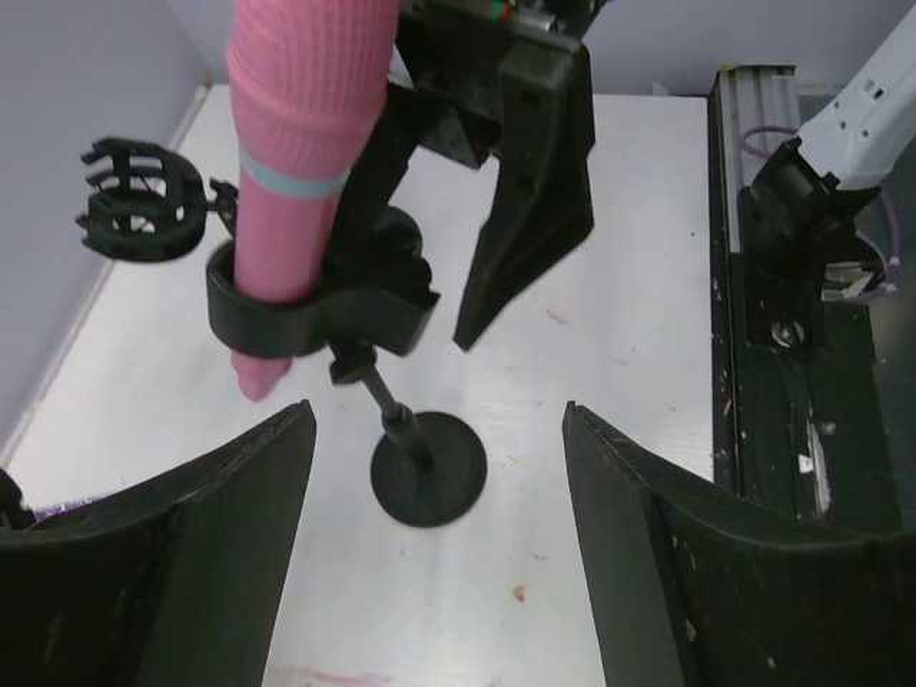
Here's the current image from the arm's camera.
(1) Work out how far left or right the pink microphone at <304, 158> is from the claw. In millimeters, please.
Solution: 46 millimeters left
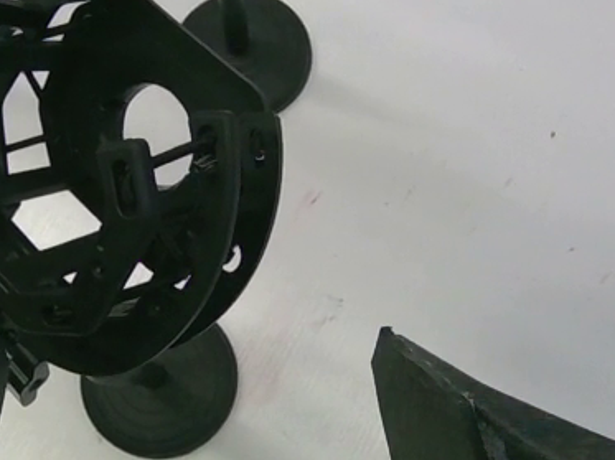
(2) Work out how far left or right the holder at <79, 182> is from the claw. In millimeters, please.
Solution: 35 millimeters left
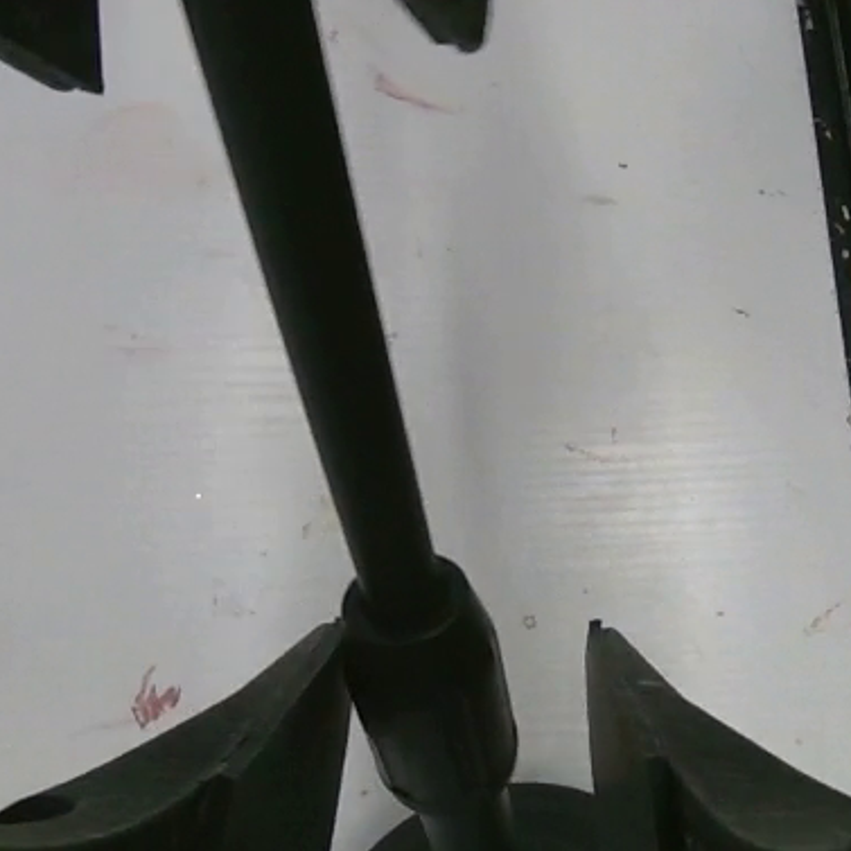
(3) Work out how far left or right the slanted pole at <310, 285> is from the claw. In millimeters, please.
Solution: 14 millimeters left
